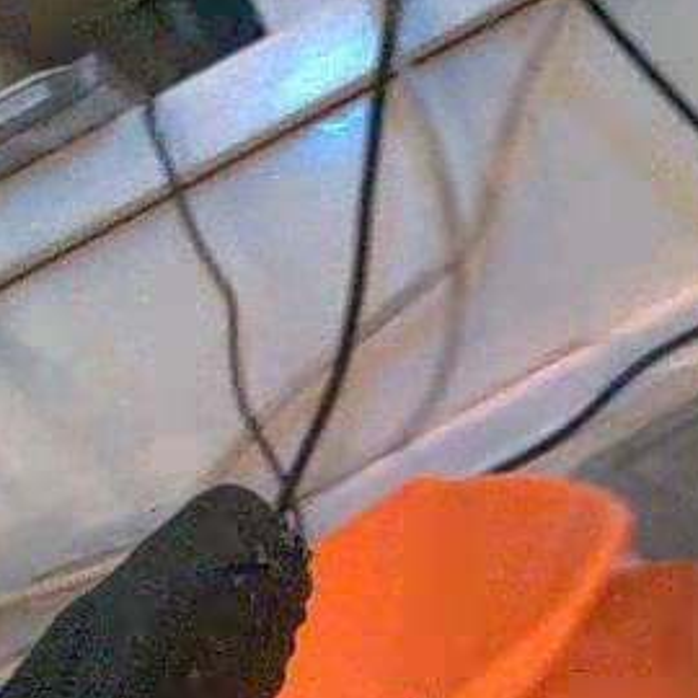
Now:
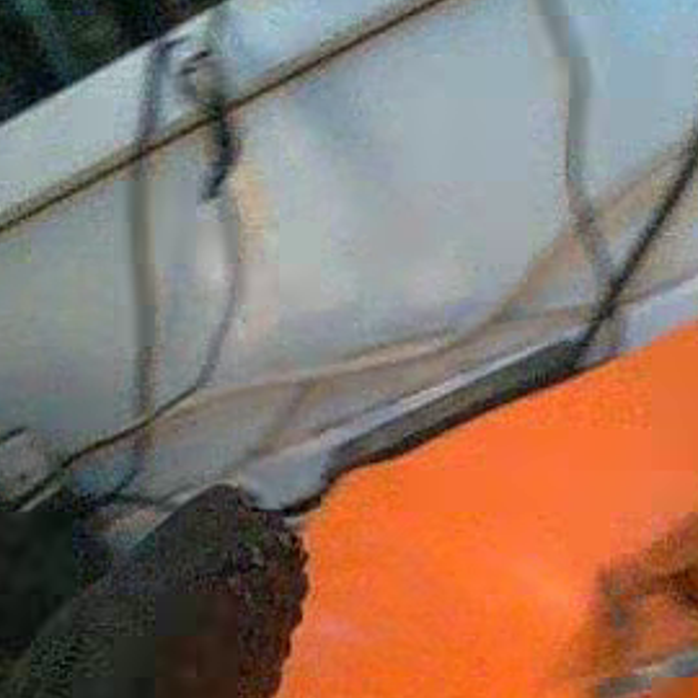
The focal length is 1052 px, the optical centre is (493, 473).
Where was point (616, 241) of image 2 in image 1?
[287, 445]
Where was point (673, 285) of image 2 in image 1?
[345, 478]
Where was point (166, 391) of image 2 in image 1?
out of view
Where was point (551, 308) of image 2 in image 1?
hidden
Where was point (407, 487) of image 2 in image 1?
out of view
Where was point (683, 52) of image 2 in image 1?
[328, 271]
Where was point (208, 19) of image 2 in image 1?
out of view
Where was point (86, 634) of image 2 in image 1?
on the gripper
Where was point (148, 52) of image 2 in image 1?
out of view
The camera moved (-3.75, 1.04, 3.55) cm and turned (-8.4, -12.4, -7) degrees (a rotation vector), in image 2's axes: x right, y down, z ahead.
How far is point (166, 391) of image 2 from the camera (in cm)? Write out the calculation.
Same point in image 1: out of view, so can't triangulate
Estimated depth ≈ 54.7 cm
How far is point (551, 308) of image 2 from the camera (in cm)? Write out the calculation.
Same point in image 1: hidden, so can't triangulate
Estimated depth ≈ 50.2 cm
